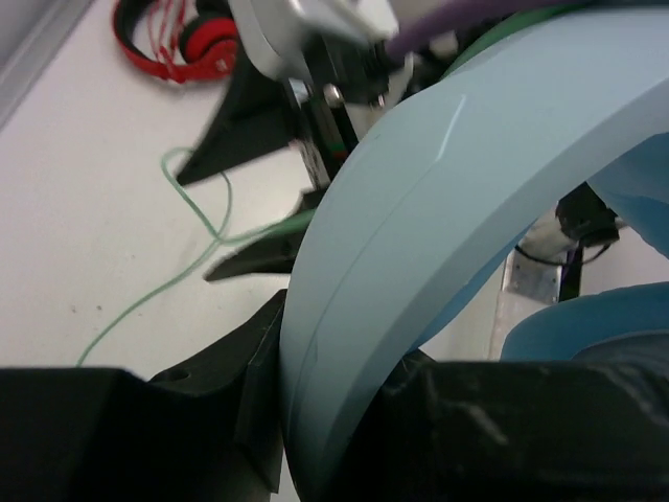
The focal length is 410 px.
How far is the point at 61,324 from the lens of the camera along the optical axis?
458 millimetres

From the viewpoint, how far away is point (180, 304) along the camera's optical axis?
19.36 inches

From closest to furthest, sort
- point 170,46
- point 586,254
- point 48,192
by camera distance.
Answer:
point 48,192
point 170,46
point 586,254

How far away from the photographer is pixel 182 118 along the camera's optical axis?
56.4 centimetres

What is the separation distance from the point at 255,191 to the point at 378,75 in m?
0.435

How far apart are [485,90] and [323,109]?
0.343 feet

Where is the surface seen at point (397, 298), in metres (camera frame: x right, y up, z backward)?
(0.010, -0.007, -0.067)

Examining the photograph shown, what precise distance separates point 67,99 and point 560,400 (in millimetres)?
669

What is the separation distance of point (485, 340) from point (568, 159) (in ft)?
1.790

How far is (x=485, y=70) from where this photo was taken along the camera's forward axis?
2.89 inches

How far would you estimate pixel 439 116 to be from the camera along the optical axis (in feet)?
0.244

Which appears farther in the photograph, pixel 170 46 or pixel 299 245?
pixel 170 46

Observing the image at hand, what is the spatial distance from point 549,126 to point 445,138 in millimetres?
16

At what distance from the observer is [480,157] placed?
6.5 cm

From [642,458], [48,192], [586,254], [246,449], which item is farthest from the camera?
[586,254]

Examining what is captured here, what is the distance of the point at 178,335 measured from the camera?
48.1 cm

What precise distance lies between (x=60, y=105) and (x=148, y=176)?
154 mm

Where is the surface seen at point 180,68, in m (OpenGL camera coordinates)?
(-0.208, 0.249, -0.536)

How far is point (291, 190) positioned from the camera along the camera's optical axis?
1.857 feet

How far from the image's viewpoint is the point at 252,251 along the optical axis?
0.712 ft

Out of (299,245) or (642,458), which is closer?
(642,458)

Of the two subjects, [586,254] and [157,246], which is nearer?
[157,246]

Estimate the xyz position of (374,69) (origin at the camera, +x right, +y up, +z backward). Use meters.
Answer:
(0.012, 0.062, -0.135)
